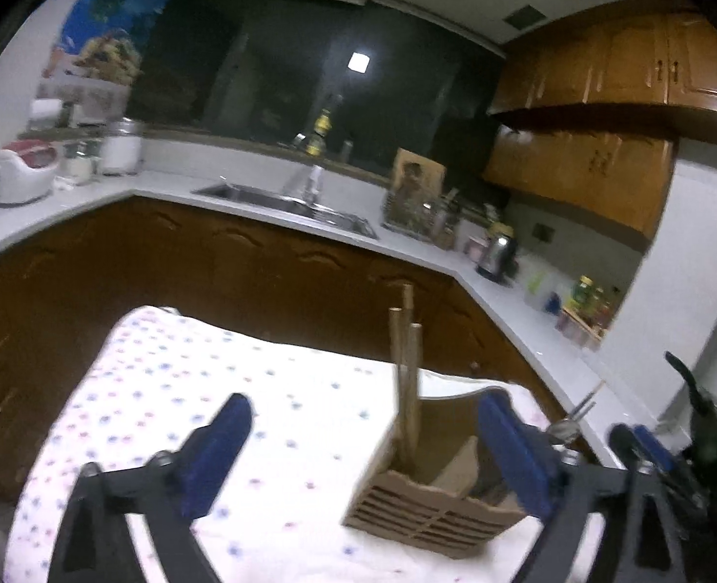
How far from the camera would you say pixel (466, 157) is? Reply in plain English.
In camera coordinates, pixel (466, 157) has a depth of 1704 millimeters.
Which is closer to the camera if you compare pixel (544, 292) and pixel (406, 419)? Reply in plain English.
Of pixel (544, 292) and pixel (406, 419), the one in front from the camera's view is pixel (406, 419).
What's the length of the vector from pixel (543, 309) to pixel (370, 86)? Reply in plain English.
In the real scene, pixel (543, 309) and pixel (370, 86) are separated by 1552 millimeters, point to point.
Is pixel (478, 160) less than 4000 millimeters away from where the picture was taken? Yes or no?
Yes.
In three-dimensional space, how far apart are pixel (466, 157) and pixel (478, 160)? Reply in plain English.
The estimated distance from pixel (478, 160) to pixel (466, 157) is 86 millimeters.
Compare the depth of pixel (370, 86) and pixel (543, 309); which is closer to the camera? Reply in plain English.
When pixel (370, 86) and pixel (543, 309) are compared by distance to the camera, the closer is pixel (543, 309).
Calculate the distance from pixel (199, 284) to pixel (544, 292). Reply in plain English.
In the real scene, pixel (199, 284) and pixel (544, 292) are separated by 1457 millimeters, point to point.
